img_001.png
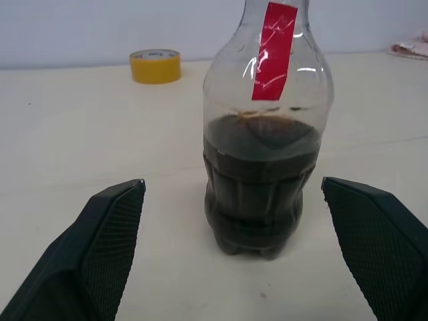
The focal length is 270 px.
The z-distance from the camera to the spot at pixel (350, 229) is 8.5 cm.
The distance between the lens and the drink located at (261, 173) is 12.0 cm.
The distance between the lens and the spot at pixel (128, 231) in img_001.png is 8.4 cm.
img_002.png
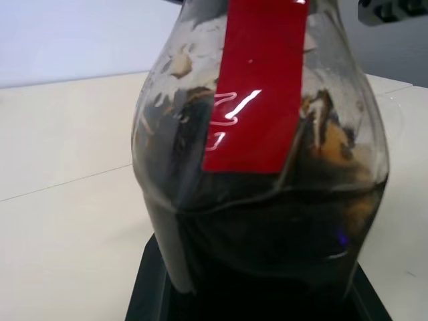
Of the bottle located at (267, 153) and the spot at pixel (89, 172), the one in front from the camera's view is the bottle located at (267, 153).
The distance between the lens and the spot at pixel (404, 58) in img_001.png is 61.5 cm.
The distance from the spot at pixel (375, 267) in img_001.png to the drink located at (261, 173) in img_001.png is 5.9 cm.
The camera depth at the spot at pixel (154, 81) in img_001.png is 43.1 cm.
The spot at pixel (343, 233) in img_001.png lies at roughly 8.9 cm from the camera.
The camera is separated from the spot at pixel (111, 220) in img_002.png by 20.9 cm.
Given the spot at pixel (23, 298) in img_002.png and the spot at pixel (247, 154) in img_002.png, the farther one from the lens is the spot at pixel (23, 298) in img_002.png.
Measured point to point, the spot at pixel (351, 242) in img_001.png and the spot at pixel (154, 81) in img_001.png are 40.6 cm apart.
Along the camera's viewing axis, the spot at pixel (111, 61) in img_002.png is 57.5 cm out.
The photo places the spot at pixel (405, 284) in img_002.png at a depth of 16.9 cm.
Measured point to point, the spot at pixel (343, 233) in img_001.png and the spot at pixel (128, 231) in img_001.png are 7.1 cm apart.
